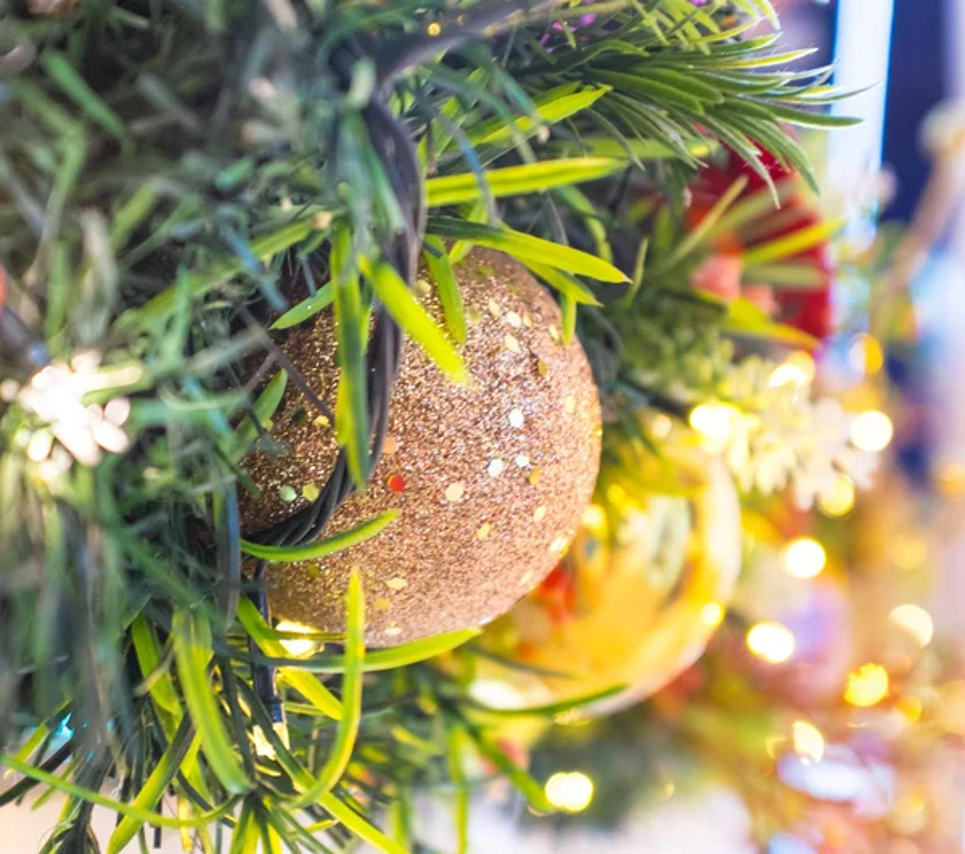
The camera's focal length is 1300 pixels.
1. In this image, is the gold glitter ornament ball narrower than 0.1 meters?
yep
